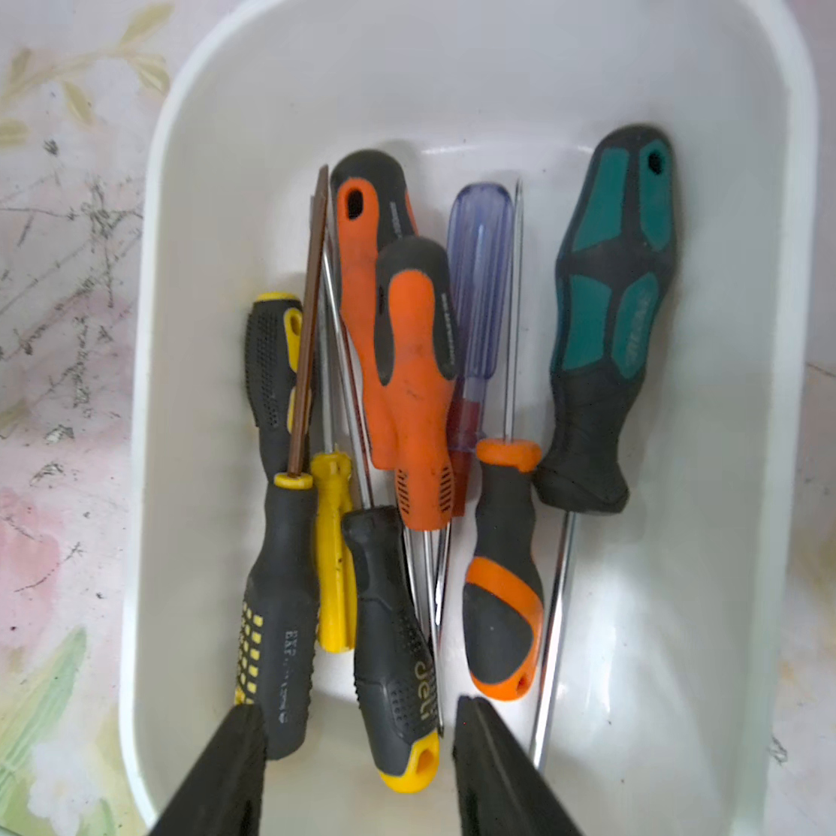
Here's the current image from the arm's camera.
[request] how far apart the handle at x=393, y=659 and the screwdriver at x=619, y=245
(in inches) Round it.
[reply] 5 in.
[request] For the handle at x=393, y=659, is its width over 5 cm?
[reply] Nope.
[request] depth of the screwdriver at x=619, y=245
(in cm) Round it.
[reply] 14 cm.
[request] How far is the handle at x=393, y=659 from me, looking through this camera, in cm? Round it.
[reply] 17 cm.
